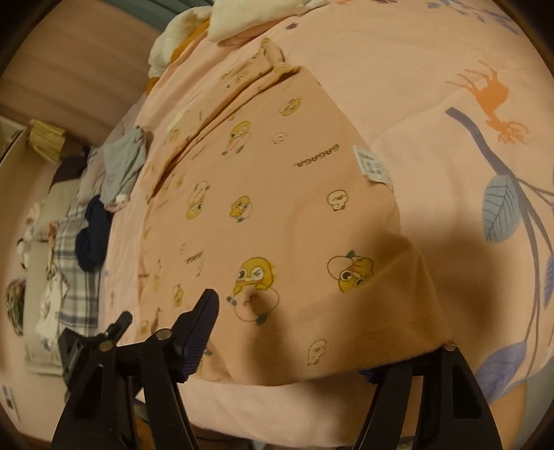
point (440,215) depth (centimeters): 8.4
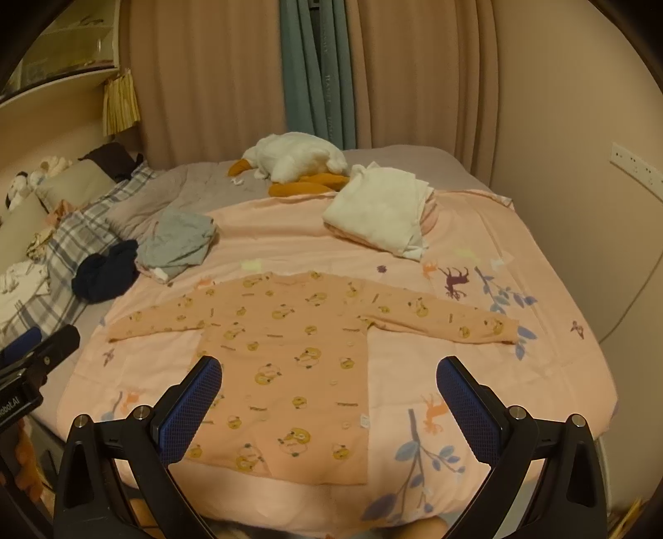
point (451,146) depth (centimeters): 123.3
